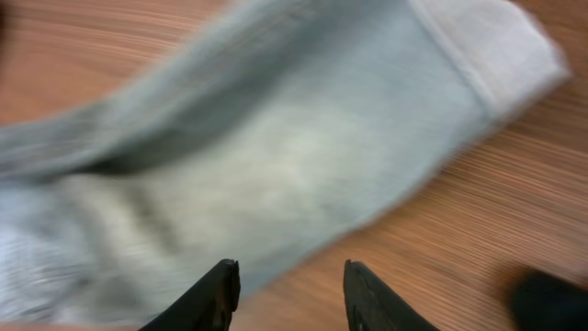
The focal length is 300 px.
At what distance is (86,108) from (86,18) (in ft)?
0.33

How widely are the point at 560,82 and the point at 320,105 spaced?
148 mm

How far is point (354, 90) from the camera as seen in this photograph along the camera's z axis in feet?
0.72

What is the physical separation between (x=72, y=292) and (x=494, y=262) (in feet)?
1.21

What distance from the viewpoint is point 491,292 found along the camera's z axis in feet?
0.60

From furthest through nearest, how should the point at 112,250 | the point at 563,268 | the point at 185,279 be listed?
the point at 112,250
the point at 185,279
the point at 563,268

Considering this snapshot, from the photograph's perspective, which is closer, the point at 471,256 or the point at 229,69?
the point at 471,256

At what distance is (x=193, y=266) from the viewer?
25.5cm

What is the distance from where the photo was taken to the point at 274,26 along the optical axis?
0.803 ft

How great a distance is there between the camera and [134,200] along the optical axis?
281 millimetres

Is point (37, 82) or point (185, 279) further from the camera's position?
point (37, 82)

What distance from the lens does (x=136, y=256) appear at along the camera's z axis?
0.27m

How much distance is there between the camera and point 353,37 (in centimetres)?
22.1

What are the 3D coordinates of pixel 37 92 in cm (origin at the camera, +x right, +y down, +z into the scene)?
(-29.7, -8.4, 34.5)

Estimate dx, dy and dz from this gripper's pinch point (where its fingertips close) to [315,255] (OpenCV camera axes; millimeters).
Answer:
(18, 32, 126)

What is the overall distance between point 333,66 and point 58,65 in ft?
1.04

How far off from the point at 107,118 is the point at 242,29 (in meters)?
0.16

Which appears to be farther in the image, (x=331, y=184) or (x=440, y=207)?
(x=331, y=184)

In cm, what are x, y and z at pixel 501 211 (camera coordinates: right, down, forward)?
(13.0, 2.9, 18.3)

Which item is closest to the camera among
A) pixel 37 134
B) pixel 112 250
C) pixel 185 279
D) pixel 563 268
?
pixel 563 268

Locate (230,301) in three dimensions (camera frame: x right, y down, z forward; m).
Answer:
(-0.018, 0.041, 0.089)

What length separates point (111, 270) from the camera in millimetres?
281

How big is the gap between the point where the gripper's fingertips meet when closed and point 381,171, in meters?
0.13

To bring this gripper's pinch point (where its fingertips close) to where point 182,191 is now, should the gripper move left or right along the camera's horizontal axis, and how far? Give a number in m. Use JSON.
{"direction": "left", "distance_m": 0.097}

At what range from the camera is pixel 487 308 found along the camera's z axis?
0.18 metres

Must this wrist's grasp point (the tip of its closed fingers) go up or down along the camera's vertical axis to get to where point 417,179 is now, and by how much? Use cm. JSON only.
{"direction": "up", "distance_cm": 2.4}
